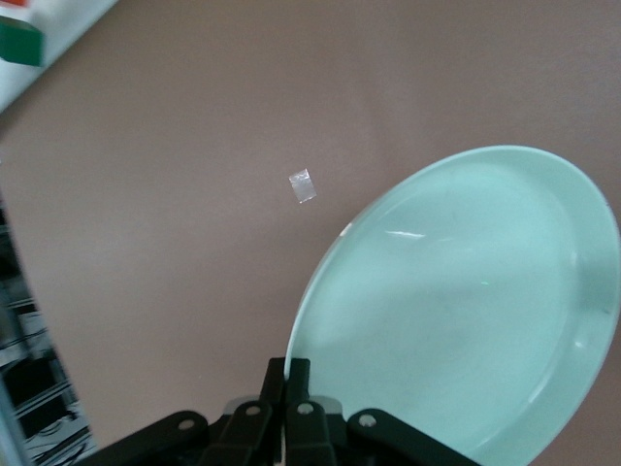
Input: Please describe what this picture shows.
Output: A black gripper holds a pale green plate by its rim above a plain brownish surface on which a small, whitish, translucent scrap lies.
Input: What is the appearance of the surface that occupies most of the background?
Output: A plain brownish surface
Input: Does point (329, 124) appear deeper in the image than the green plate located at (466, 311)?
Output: Yes.
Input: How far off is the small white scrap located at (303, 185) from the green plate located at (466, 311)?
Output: 23.0 cm.
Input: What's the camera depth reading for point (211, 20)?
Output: 38.1 cm.
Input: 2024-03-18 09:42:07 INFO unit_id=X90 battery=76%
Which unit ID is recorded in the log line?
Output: X90
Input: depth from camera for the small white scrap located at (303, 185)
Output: 37.8 cm.
